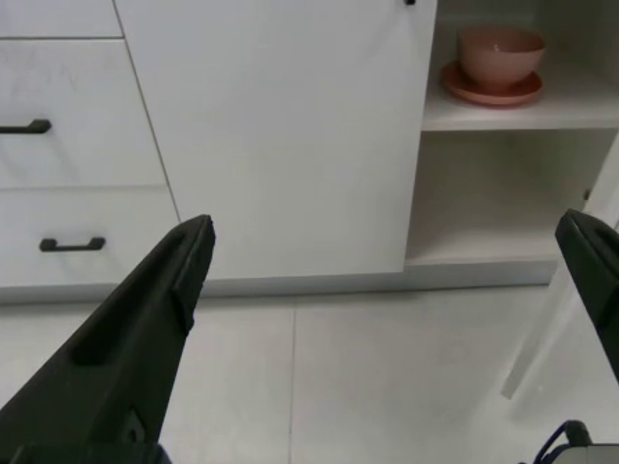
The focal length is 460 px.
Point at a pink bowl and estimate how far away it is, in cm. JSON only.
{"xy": [507, 56], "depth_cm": 71.6}
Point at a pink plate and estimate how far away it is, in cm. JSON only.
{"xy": [522, 92], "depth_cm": 74.6}
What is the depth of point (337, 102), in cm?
64.2
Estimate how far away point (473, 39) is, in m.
0.81
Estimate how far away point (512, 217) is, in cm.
97.5
